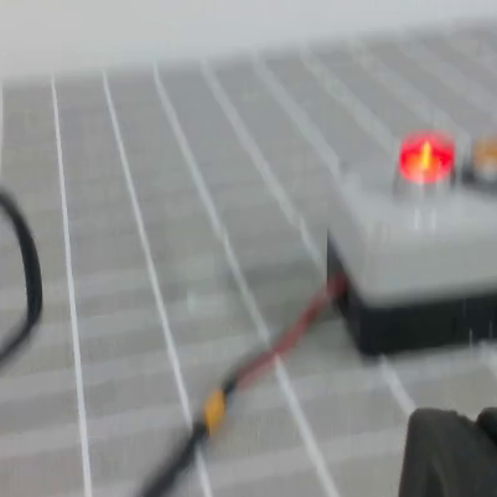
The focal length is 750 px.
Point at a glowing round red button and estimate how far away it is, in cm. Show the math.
Location: (426, 155)
Opposite edges: (399, 158), (454, 158)
Apparent span = 454 - 399 = 55 px
Actual span: about 2.3 cm
Depth = focal length * actual span / apparent span = 750 * 2.3 / 55 = 31.4 cm
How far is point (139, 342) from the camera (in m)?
0.39
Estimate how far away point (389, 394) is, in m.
0.34
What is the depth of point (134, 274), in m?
0.45
